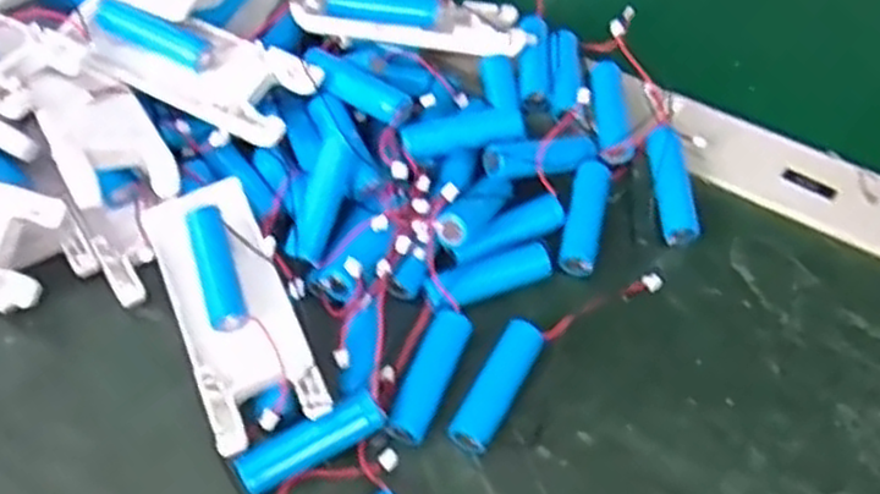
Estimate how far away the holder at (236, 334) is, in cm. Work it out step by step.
Opposite edges: (151, 206), (245, 449)
Physical size ~ 9.4 cm
Size in the image = sqrt((245 - 151)**2 + (449 - 206)**2) = 261 px
Focal length ~ 890 px
Distance = focal length * physical size / size in the image = 890 * 9.4 / 261 = 32.1 cm
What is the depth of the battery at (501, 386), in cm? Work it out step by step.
Opposite edges: (533, 324), (462, 448)
Physical size ~ 5.2 cm
Size in the image = sqrt((533 - 462)**2 + (448 - 324)**2) = 143 px
Distance = focal length * physical size / size in the image = 890 * 5.2 / 143 = 32.4 cm
